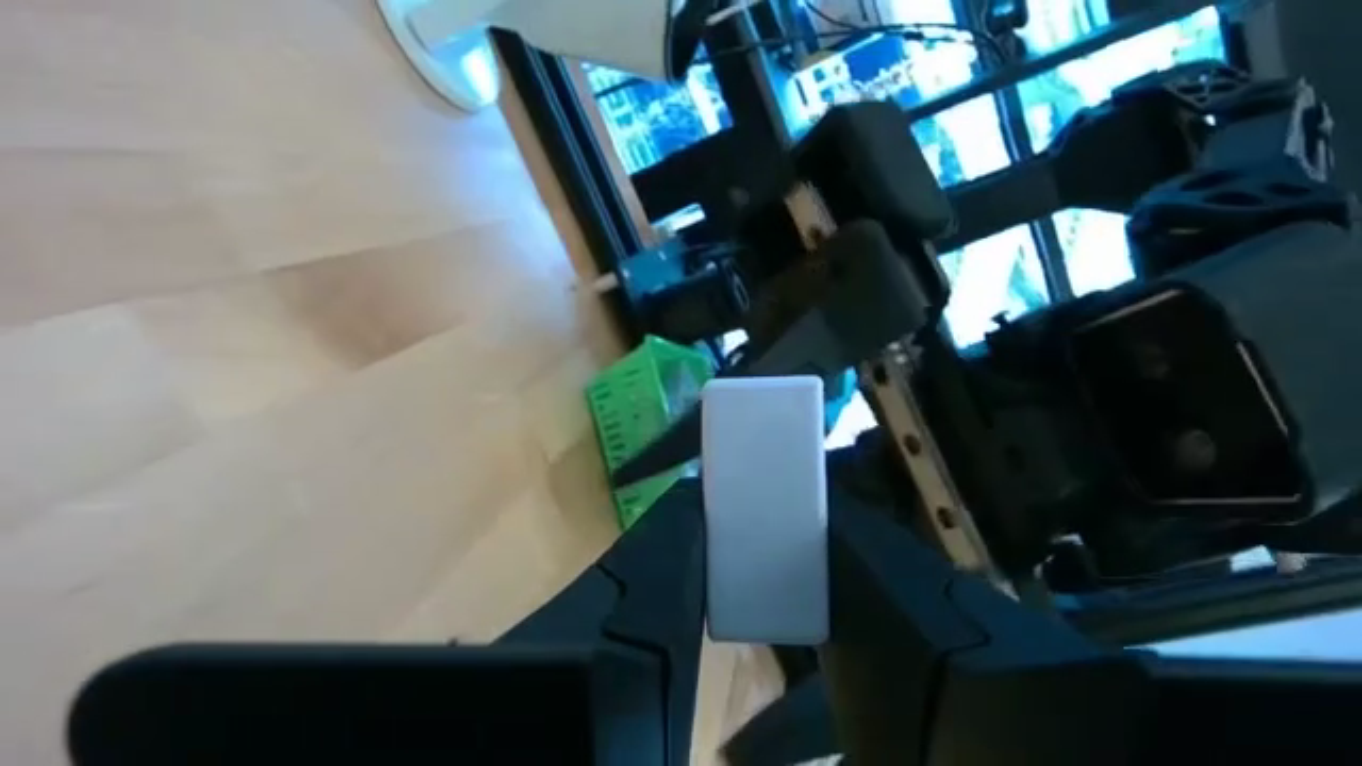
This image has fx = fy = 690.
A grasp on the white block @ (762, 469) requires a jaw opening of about 1.6 centimetres.
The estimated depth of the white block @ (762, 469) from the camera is 9.0 centimetres.
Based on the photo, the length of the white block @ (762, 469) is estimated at 3.4 centimetres.
